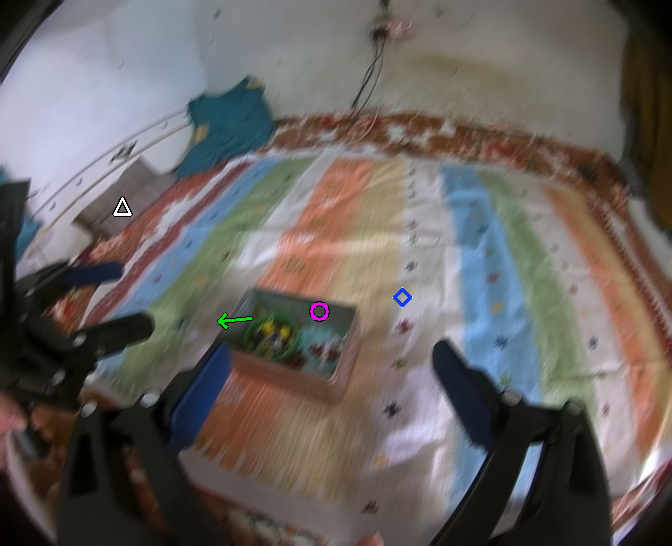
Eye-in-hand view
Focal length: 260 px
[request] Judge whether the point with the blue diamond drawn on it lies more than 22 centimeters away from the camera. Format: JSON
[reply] {"estimate": true}
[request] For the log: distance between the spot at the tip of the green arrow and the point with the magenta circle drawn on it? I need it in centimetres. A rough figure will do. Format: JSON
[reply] {"estimate_cm": 16}
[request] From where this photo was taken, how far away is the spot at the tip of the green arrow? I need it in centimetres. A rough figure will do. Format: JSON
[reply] {"estimate_cm": 35}
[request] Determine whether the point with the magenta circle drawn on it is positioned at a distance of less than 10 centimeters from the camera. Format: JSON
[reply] {"estimate": false}
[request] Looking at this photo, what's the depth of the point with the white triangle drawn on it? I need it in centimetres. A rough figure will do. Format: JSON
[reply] {"estimate_cm": 63}
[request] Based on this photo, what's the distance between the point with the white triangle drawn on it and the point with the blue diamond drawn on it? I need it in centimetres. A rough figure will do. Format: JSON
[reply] {"estimate_cm": 90}
